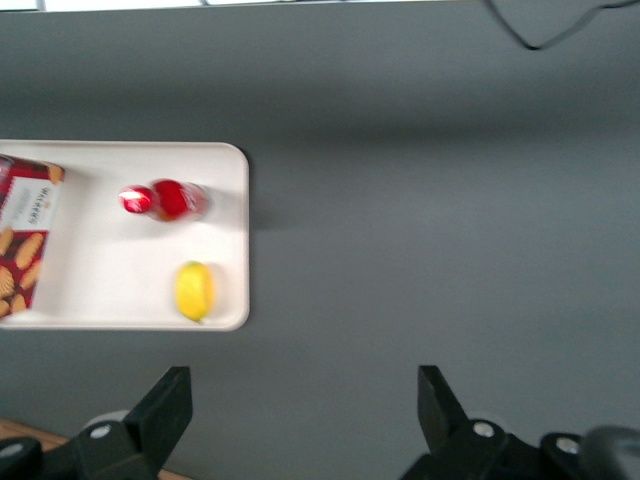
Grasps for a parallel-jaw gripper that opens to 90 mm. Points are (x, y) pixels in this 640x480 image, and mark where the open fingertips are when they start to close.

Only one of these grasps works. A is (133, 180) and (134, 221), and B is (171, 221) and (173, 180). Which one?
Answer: A

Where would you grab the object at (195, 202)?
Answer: [[156, 176], [159, 225]]

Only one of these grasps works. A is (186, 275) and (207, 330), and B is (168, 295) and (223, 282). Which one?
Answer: B

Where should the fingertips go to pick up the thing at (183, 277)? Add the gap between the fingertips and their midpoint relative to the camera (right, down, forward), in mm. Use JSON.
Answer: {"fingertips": [[174, 291], [218, 289]], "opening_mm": 62, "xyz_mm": [-179, 70, 539]}

